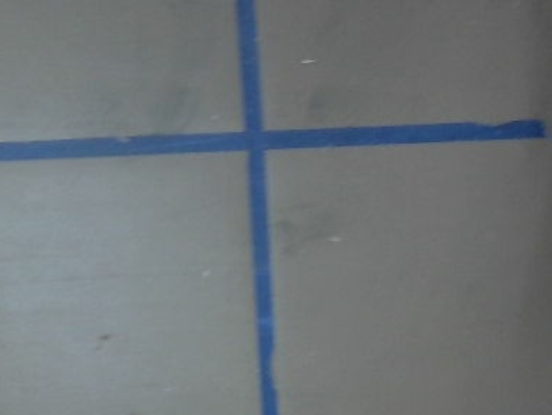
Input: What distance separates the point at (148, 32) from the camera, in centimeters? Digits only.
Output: 34.6
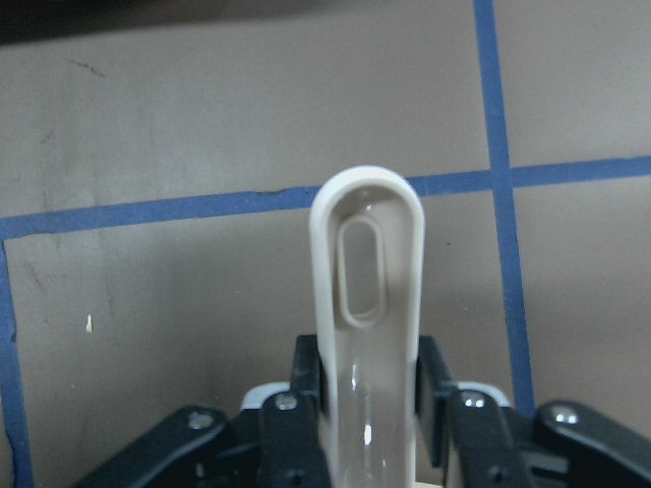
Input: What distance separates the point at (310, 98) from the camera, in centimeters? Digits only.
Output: 22.3
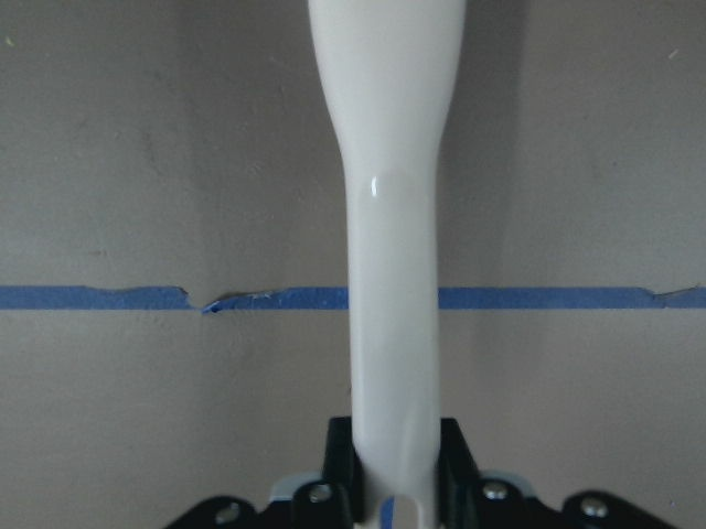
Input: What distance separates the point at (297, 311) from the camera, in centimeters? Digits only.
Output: 20.7
